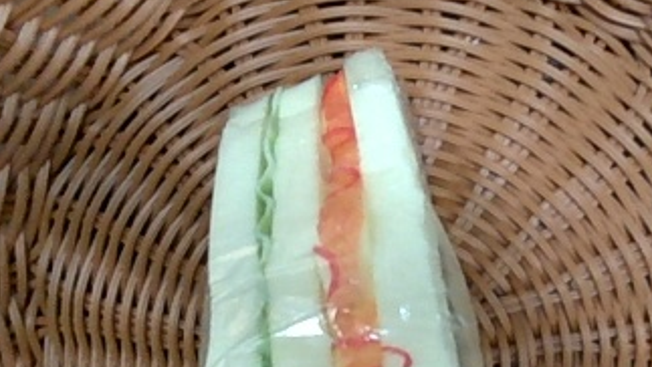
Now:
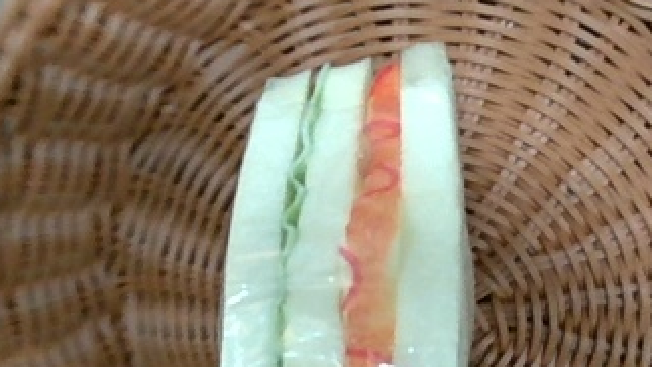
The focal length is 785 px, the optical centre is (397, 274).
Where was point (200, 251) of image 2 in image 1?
[129, 289]
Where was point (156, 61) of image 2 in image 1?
[77, 75]
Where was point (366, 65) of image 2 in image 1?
[316, 82]
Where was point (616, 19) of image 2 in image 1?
[591, 37]
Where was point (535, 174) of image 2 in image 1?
[504, 206]
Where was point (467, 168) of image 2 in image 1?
[430, 193]
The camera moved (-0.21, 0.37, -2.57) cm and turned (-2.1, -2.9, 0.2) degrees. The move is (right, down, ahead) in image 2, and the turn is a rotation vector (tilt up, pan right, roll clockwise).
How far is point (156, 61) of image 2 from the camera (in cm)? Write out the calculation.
In image 1: (77, 75)
Lens distortion: small
With the camera's turn undone = (77, 75) rotated by (2.1, 2.9, -0.2) degrees = (119, 49)
Parallax in x = 119 - 156 = -37 px
Pixels from centre = 119 - 397 = -278 px
Depth = (focal length · move right - pixels from centre · move ahead) / parallax = (785 · (-0.21) - (-278) · (-2.57)) / (-37) = (-164.85 - 714.46) / (-37) = -879.31 / (-37) = 23.8 cm
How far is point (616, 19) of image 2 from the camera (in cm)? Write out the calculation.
In image 1: (591, 37)
Lens distortion: small
With the camera's turn undone = (591, 37) rotated by (2.1, 2.9, -0.2) degrees = (635, 1)
Parallax in x = 635 - 616 = 19 px
Pixels from centre = 635 - 397 = 238 px
Depth = (focal length · move right - pixels from centre · move ahead) / parallax = (785 · (-0.21) - 238 · (-2.57)) / 19 = (-164.85 - (-611.66)) / 19 = 446.81 / 19 = 23.5 cm
